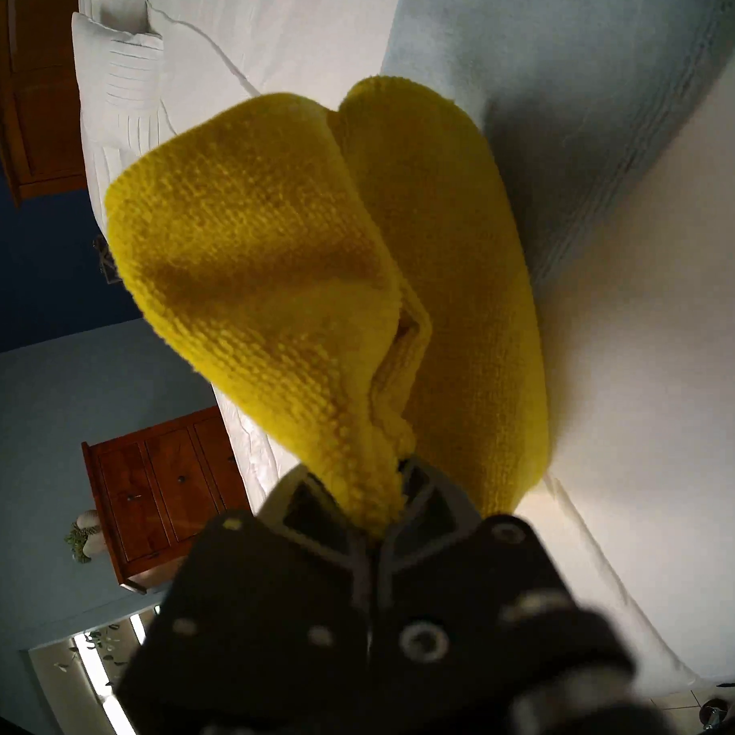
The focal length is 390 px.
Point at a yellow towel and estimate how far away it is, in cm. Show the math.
Location: (295, 242)
Endpoints: (287, 94), (371, 533)
Size in pixels = √((371 - 287)² + (533 - 94)²) = 447 px
True size ≈ 10.1 cm
Depth = focal length × true size / size in pixels = 390 × 10.1 / 447 = 8.8 cm
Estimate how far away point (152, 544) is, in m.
1.454
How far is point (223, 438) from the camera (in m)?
1.792
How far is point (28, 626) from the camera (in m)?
1.372
